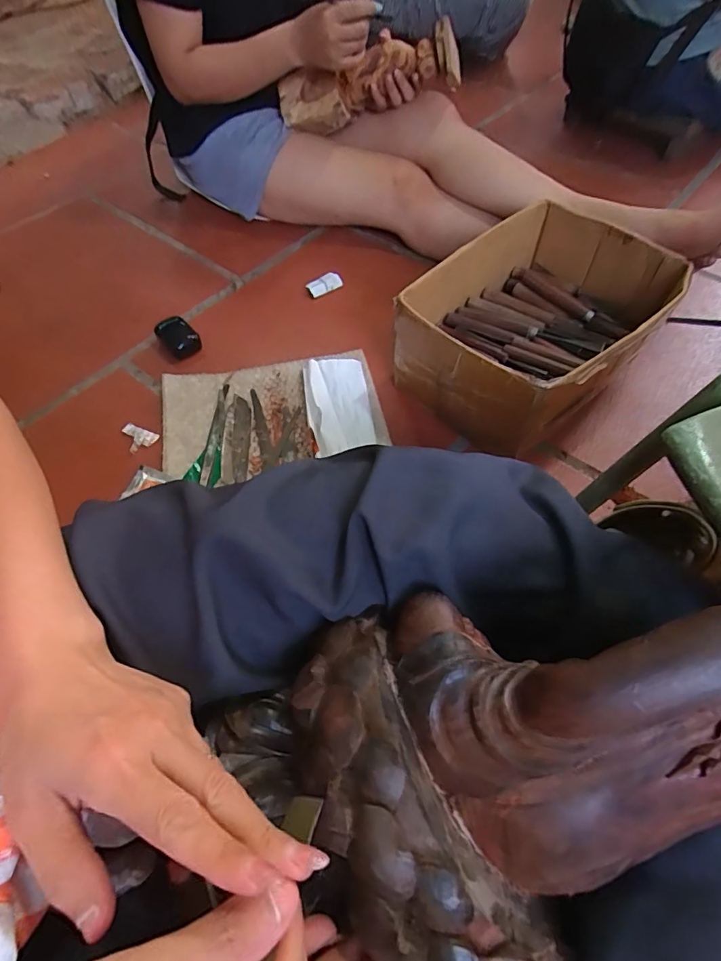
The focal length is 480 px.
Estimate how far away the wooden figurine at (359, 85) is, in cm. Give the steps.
Endpoints: (281, 113), (458, 50)
Real span ≈ 31.5 cm
Span in the image = √((458 - 281)² + (113 - 50)²) = 188 px
Depth = focal length × real span / span in the image = 480 × 31.5 / 188 = 80.4 cm
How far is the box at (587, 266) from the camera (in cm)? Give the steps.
Endpoints: (619, 228), (440, 420)
Real span ≈ 35.6 cm
Span in the image = √((619 - 440)² + (420 - 228)²) = 262 px
Depth = focal length × real span / span in the image = 480 × 35.6 / 262 = 65.2 cm
